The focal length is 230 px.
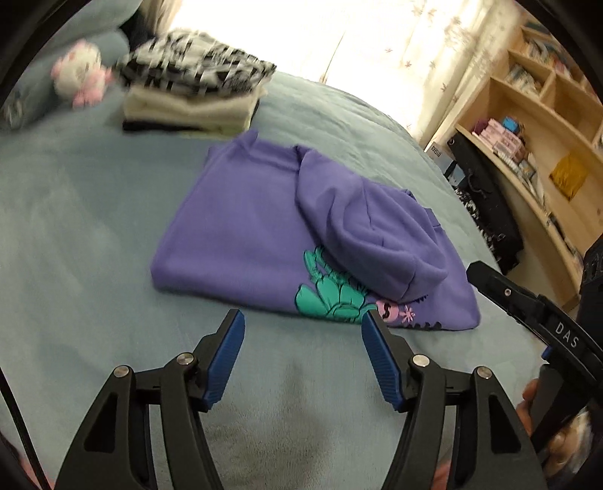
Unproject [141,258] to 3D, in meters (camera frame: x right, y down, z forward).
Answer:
(-0.163, 0.003, 0.195)

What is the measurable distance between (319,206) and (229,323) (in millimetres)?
191

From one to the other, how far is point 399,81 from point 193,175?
1295mm

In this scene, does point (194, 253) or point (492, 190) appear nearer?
point (194, 253)

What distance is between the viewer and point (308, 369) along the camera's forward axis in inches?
7.37

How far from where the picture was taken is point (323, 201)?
263mm

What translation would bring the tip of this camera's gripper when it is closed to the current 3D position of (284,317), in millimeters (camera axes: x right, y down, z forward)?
(-16, 23, 82)

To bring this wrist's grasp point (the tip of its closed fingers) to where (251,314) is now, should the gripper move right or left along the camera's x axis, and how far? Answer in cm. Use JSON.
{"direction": "left", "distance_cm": 4.5}

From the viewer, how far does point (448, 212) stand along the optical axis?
1.994ft

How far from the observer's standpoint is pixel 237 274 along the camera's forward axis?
0.663ft

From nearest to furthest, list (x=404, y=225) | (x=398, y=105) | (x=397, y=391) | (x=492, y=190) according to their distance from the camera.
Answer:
(x=397, y=391) < (x=404, y=225) < (x=492, y=190) < (x=398, y=105)

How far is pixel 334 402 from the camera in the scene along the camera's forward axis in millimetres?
173

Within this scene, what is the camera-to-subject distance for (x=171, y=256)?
0.183 metres

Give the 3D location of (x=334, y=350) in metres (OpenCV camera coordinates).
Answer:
(0.031, 0.091, 0.208)

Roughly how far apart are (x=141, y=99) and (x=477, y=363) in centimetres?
71.2

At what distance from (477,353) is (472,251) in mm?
345

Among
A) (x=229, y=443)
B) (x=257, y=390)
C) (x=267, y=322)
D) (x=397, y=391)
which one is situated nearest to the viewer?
(x=397, y=391)

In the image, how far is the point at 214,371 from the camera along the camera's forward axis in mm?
72

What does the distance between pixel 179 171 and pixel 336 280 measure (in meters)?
0.260

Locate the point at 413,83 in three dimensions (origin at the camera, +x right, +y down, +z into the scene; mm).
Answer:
(634, -980, 935)

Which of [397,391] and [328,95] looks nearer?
[397,391]

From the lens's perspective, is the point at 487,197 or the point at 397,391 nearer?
the point at 397,391

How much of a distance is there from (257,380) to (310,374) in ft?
0.154

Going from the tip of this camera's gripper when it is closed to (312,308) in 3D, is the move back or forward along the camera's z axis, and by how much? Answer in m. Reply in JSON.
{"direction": "forward", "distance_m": 0.080}

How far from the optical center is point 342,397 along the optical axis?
17.8 centimetres

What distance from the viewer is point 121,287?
0.563ft

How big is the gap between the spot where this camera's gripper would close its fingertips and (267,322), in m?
0.084
